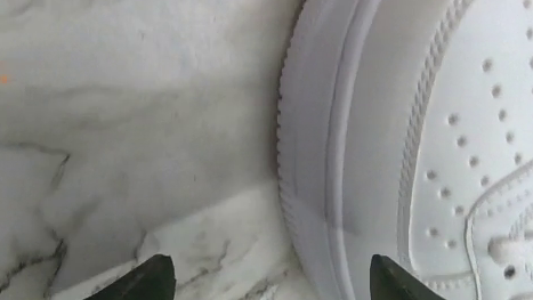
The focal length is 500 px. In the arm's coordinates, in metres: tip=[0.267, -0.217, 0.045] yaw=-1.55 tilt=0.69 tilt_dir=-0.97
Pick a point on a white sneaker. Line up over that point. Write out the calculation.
White sneaker: at (442, 173)
Going straight down, the gripper lands at: (223, 222)
Error right in the image ≈ 0.046 m
Error up in the image ≈ 0.027 m
Image right, in the arm's axes = (cos(yaw), sin(yaw)) = (cos(-1.55), sin(-1.55)) = (0.021, -1.000)
Image up, in the arm's axes = (-sin(yaw), cos(yaw)) = (1.000, 0.021)
Move = error right × image right + error up × image up = 0.046 × (0.021, -1.000) + 0.027 × (1.000, 0.021) = (0.028, -0.045) m
Target = tip + move = (0.267, -0.217) + (0.028, -0.045) = (0.295, -0.262) m
Length of the move = √(0.028² + (-0.045)²) = 0.053 m
Lined up before moving (within 0.02 m)? 0.053 ≥ 0.02, so no
